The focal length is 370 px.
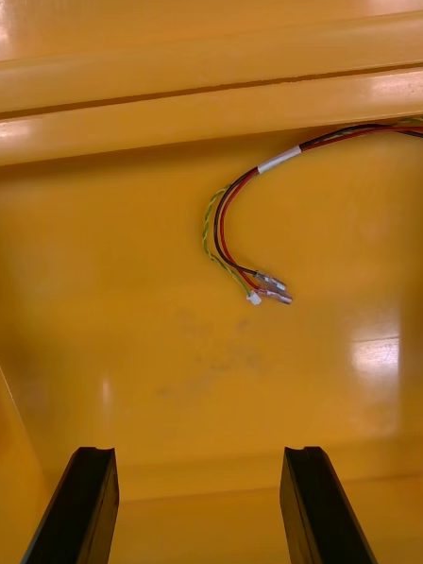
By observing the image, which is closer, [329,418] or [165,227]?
[165,227]

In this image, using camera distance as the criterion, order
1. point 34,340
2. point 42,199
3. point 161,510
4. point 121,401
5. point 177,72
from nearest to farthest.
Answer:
point 177,72 < point 42,199 < point 34,340 < point 121,401 < point 161,510

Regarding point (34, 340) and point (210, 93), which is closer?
point (210, 93)

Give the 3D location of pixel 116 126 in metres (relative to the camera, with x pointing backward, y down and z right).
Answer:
(-0.129, -0.055, -0.033)

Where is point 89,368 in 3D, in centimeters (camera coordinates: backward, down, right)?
(-24.6, 5.8, -8.1)

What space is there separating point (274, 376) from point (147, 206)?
0.142 metres

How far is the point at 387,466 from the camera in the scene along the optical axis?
0.985 feet

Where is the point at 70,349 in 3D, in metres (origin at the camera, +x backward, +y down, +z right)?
(-0.239, 0.043, -0.092)

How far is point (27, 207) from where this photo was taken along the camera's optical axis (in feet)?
0.660

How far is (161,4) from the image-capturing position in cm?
16.8

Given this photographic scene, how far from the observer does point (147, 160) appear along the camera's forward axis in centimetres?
19.5

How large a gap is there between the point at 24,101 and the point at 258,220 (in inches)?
5.10

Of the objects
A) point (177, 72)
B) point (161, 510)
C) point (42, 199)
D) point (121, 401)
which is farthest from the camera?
point (161, 510)

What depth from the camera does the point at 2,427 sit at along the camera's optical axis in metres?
0.245

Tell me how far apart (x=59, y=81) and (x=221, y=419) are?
0.231 metres

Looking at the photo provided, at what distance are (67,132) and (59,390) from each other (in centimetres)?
18.5

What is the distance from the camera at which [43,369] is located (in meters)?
0.245

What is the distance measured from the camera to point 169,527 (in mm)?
286

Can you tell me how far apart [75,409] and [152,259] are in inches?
5.01

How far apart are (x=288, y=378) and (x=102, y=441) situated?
14.4cm

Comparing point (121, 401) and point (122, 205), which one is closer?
point (122, 205)

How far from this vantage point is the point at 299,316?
24.0cm

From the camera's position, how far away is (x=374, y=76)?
5.04 inches
